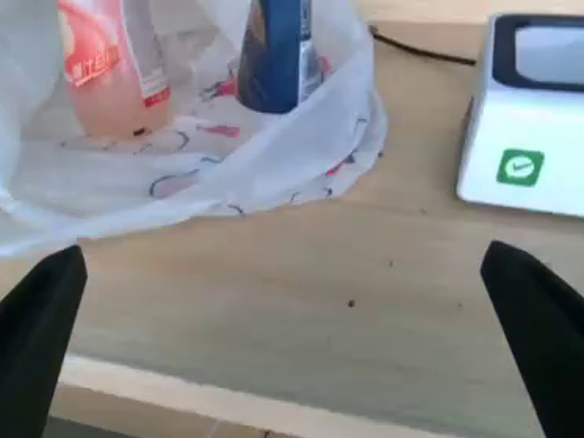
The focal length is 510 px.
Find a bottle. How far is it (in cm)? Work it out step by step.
Location: (115, 63)
Edges: (64, 72), (162, 62)
Size in the image = sqrt((162 - 64)^2 + (72 - 62)^2) = 99 px
Real size: about 6.3 cm
Depth = focal length * real size / size in the image = 510 * 6.3 / 99 = 32.5 cm
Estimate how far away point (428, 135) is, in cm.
33.5
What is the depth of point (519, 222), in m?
0.262
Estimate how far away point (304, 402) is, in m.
0.183
